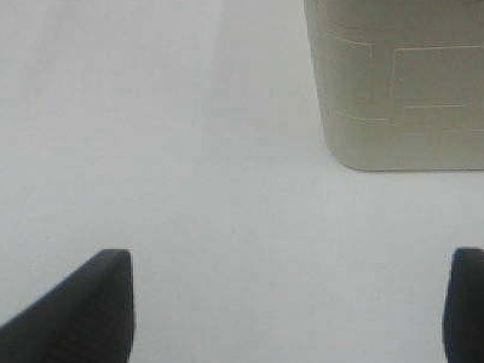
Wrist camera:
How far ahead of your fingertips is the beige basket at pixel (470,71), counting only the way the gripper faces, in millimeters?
Approximately 227 millimeters.

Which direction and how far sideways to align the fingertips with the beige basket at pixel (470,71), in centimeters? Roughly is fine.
Probably 11 centimeters to the right.

